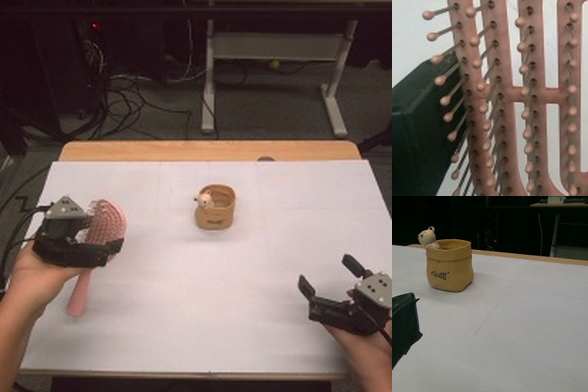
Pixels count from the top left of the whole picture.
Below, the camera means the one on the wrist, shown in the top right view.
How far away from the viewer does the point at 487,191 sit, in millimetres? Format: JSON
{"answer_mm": 94}
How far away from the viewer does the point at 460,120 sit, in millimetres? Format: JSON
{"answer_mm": 93}
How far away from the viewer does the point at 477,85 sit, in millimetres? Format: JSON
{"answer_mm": 87}
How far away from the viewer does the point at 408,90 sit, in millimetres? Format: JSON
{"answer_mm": 83}
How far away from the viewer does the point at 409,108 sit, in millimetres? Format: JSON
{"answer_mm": 75}
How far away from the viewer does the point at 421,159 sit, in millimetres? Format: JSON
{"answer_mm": 79}
